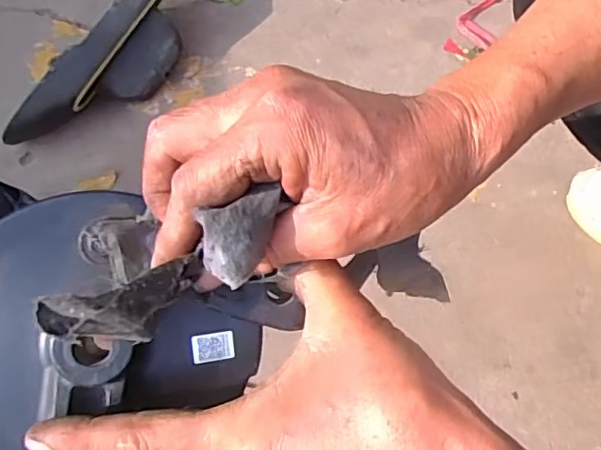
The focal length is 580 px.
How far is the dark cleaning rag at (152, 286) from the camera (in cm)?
21.4
